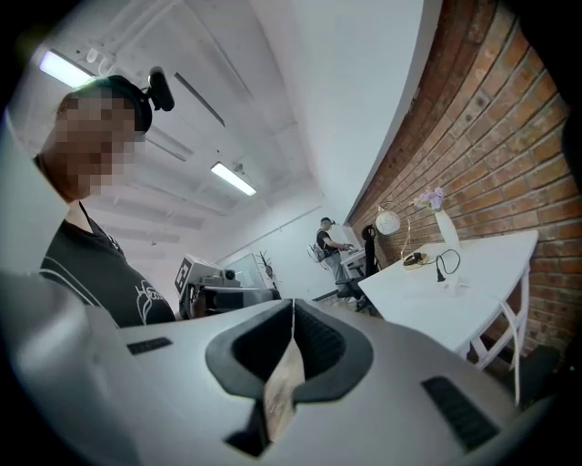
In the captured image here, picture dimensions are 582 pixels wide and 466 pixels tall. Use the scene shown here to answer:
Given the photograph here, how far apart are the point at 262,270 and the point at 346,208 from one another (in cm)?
259.2

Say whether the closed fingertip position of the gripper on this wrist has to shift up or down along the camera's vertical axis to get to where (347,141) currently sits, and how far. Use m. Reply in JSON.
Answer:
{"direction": "up", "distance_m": 0.786}

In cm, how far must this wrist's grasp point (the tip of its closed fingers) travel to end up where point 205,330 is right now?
6.6

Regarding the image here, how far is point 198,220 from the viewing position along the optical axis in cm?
370.6

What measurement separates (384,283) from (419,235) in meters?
0.555

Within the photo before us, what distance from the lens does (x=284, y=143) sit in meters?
2.315

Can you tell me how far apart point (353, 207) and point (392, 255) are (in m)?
0.863

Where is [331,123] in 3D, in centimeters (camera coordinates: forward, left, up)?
(100.4, -34.3, 95.6)

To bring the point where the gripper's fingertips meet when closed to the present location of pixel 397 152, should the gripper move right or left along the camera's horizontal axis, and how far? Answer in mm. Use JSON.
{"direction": "right", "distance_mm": 683}

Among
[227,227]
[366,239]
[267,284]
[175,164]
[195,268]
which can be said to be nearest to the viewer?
[195,268]

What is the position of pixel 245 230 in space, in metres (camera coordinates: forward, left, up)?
(3.759, 1.316, 0.023)

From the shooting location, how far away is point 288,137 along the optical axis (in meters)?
2.232

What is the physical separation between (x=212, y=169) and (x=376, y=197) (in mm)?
2277

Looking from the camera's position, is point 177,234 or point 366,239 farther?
point 177,234

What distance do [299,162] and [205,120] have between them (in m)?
2.193

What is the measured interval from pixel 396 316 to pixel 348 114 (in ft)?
3.712

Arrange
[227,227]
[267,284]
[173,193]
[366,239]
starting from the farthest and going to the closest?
1. [227,227]
2. [267,284]
3. [173,193]
4. [366,239]

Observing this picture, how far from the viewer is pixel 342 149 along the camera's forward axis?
1139mm

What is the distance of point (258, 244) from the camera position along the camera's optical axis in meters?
3.638

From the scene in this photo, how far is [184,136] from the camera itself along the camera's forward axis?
1180mm

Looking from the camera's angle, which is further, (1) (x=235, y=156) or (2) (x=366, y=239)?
(1) (x=235, y=156)

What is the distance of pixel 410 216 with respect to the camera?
0.860 meters

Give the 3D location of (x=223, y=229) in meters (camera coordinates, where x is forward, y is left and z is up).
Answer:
(3.922, 2.112, 0.053)

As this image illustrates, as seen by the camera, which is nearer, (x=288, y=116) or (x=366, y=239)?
(x=366, y=239)

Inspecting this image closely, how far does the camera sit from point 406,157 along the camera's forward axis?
2.063 ft

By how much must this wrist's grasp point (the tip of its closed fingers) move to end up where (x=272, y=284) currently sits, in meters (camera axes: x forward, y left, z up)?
(3.319, 0.520, -1.327)

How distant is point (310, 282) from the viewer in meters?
3.224
